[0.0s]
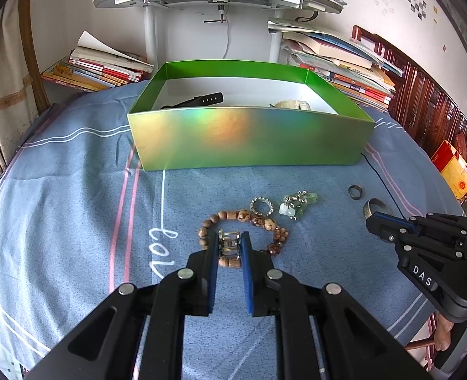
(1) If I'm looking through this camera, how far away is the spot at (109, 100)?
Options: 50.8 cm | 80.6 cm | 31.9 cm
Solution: 31.9 cm
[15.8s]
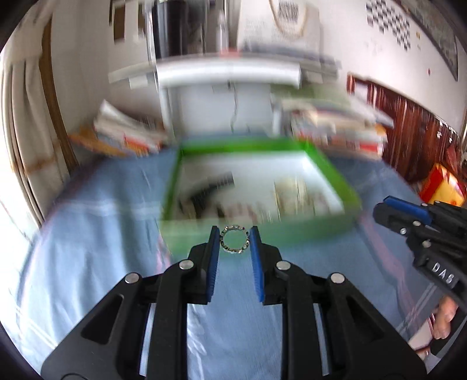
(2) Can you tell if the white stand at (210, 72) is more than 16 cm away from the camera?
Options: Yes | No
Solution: Yes
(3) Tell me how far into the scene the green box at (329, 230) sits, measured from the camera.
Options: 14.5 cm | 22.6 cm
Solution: 22.6 cm
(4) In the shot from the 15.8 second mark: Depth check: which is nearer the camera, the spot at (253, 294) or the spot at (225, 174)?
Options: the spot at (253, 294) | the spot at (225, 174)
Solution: the spot at (253, 294)
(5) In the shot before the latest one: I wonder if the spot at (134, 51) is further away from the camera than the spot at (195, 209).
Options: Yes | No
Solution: Yes
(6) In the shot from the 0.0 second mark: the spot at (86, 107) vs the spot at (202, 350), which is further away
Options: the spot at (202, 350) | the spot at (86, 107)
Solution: the spot at (86, 107)
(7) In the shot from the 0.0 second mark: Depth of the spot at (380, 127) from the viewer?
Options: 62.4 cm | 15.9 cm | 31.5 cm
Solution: 31.5 cm
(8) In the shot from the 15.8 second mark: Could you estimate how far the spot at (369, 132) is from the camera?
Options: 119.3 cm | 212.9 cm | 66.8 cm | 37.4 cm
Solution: 37.4 cm
